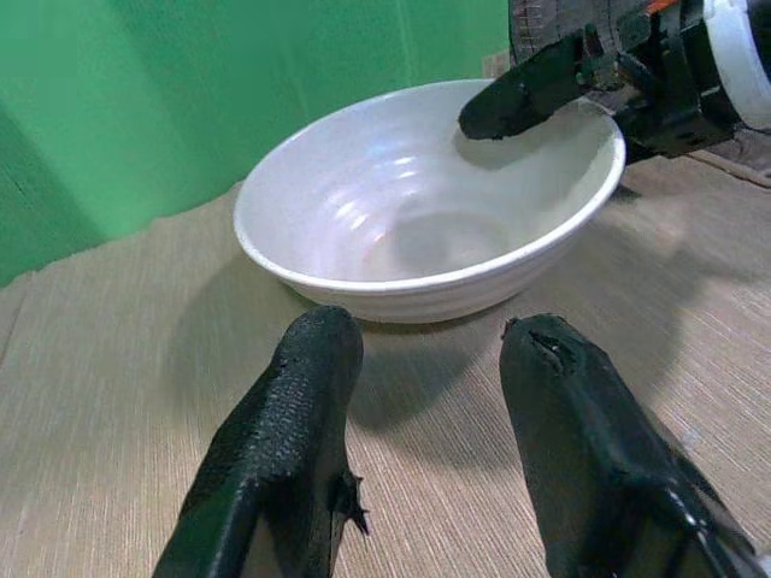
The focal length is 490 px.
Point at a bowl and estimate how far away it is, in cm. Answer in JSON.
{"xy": [410, 230], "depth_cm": 27.6}
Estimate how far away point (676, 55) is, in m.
0.174
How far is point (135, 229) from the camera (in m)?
0.360
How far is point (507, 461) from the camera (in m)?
0.177
